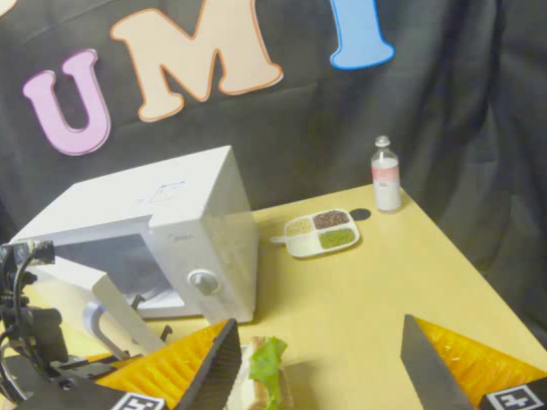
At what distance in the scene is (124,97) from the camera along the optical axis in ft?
2.379

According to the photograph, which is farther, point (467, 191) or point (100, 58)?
point (467, 191)

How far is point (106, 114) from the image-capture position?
0.746m

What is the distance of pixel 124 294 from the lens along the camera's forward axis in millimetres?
614

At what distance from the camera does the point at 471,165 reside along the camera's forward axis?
2.920 feet

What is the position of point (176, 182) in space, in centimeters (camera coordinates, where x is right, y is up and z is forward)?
(-17.1, 4.3, 54.7)

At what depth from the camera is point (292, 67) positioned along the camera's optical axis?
71.6 centimetres

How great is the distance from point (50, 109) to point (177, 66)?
0.410 meters

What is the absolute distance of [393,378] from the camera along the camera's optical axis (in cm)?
36.3

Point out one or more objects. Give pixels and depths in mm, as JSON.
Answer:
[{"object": "pale wooden desk", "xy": [356, 292], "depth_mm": 545}, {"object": "white box-shaped microwave oven", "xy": [176, 222], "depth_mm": 421}]

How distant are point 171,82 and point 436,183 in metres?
0.835

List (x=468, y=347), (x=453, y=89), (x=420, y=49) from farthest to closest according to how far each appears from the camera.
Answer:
(x=453, y=89)
(x=420, y=49)
(x=468, y=347)

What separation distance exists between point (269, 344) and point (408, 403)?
0.678ft

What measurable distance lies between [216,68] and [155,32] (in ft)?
0.638

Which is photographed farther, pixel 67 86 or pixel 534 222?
pixel 534 222

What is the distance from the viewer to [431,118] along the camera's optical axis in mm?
796

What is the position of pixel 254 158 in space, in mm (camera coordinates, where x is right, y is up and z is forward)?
(-50, 139, 840)

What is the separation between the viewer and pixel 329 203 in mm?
862
